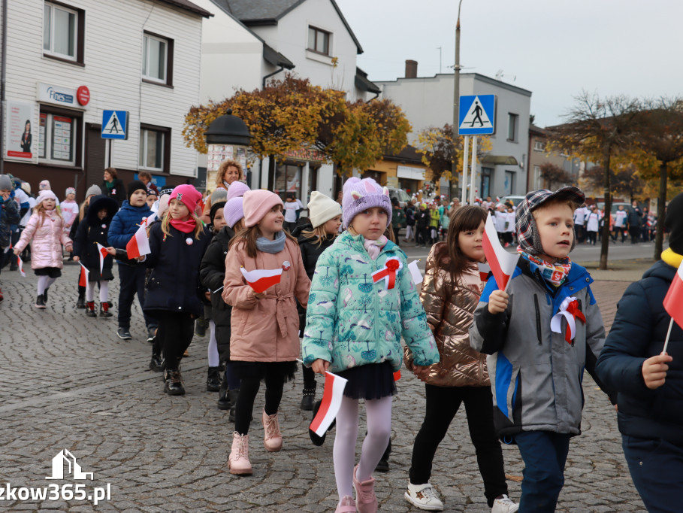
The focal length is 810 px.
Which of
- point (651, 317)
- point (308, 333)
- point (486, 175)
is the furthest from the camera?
point (486, 175)

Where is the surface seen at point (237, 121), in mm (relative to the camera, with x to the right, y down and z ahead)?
(-1795, -2335, 13938)

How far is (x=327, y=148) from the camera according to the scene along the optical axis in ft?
90.2

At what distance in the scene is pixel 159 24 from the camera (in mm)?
28057

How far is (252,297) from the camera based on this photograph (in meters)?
5.00

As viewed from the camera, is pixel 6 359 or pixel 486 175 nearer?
pixel 6 359

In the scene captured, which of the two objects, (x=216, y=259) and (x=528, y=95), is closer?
(x=216, y=259)

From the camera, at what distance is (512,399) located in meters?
3.35

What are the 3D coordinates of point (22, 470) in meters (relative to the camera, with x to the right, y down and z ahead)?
(-1.89, 1.27, 4.77)

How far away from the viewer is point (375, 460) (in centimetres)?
416

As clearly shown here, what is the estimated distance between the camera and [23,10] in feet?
75.3

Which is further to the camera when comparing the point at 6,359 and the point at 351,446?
the point at 6,359

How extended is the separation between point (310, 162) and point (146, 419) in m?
31.6

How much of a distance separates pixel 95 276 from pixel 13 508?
7.05 metres

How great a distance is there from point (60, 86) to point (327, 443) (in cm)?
2130

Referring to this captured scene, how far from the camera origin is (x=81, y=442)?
539 cm

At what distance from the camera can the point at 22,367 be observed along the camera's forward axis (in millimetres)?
7841

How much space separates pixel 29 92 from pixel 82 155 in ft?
8.37

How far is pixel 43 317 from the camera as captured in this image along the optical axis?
10899 mm

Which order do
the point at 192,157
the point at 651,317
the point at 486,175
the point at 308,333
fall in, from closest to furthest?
the point at 651,317, the point at 308,333, the point at 192,157, the point at 486,175

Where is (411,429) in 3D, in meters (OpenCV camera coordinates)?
(0.52, 1.28, 5.98)

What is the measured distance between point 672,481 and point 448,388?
69.3 inches

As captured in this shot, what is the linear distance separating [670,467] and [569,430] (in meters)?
0.58
